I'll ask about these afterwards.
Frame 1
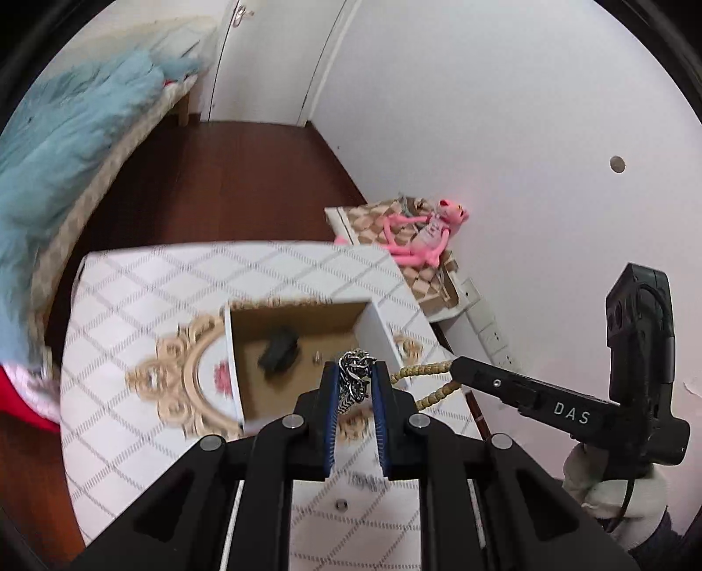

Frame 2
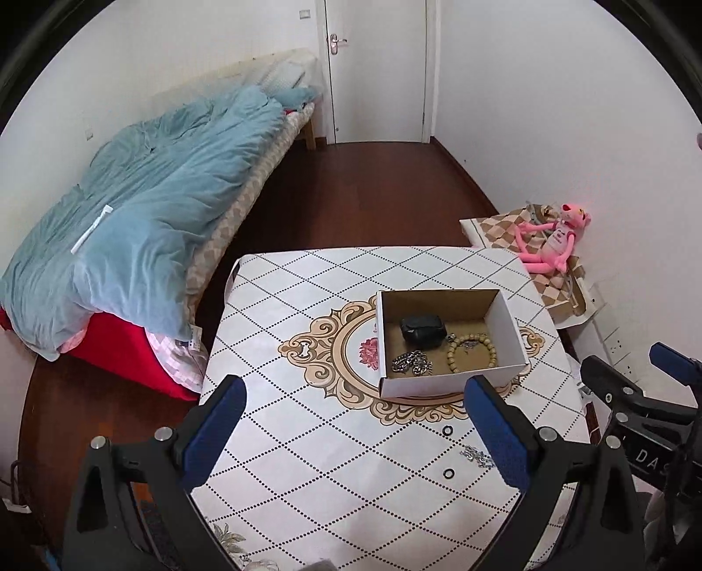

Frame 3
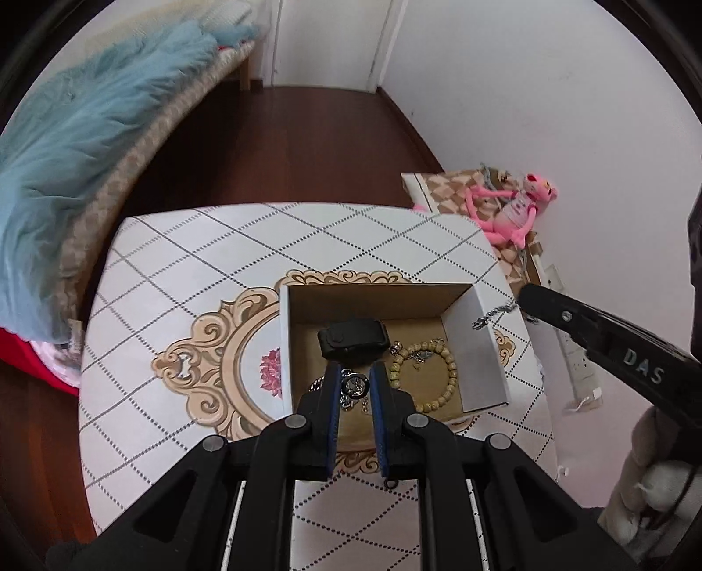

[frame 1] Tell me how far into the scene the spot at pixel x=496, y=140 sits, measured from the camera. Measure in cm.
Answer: 66.4 cm.
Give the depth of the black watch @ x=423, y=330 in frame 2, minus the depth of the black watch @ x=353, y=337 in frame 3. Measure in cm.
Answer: 12.3 cm.
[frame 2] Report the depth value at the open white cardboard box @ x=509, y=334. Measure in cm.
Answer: 31.6 cm.
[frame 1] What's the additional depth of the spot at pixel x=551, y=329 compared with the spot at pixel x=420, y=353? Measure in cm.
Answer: 19.1 cm.
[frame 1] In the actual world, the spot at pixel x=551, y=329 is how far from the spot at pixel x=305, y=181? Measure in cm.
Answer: 142.9 cm.
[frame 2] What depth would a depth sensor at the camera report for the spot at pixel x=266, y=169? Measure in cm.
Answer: 87.8 cm.
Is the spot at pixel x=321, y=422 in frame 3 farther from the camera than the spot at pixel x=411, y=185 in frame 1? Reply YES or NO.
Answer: NO.
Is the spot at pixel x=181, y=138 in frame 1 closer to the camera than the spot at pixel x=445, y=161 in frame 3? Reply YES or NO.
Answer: NO.
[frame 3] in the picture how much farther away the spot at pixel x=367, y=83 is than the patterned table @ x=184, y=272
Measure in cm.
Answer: 147.6 cm.
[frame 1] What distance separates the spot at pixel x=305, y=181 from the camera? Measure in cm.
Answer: 146.3 cm.
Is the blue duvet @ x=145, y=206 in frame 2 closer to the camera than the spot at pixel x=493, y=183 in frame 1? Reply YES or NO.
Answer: YES.
